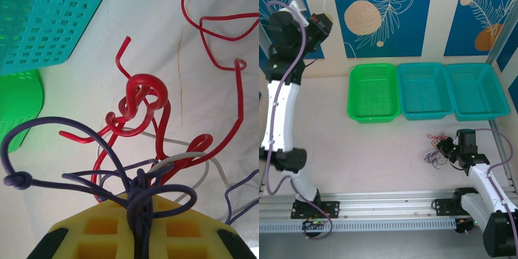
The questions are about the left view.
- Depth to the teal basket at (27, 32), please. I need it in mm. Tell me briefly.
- The range from the camera to the teal basket at (27, 32) is 186 mm.
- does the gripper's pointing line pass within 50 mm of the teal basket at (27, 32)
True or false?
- False.
